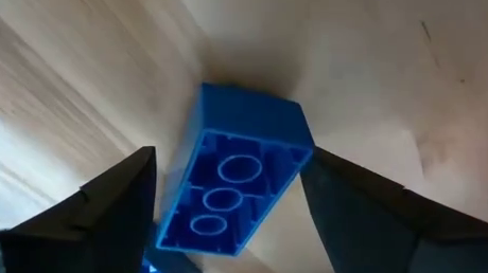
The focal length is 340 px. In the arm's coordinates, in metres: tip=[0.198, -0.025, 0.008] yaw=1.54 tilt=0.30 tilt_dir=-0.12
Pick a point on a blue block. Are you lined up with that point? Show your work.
Blue block: pixel (236, 176)
Going straight down, the gripper lands at: (227, 163)
Offset right in the image ≈ 0.003 m
Offset up in the image ≈ -0.002 m
Image right, in the arm's axes = (cos(yaw), sin(yaw)) = (cos(1.54), sin(1.54)) = (0.031, 1.000)
Image up, in the arm's axes = (-sin(yaw), cos(yaw)) = (-1.000, 0.031)
Move = offset right * image right + offset up * image up = 0.003 * (0.031, 1.000) + (-0.002) * (-1.000, 0.031) = (0.002, 0.003) m
Target = tip + move = (0.198, -0.025) + (0.002, 0.003) = (0.200, -0.022) m
Distance to move = sqrt(0.002^2 + 0.003^2) = 0.004 m
Lined up (within 0.02 m)? 0.004 < 0.02, so yes
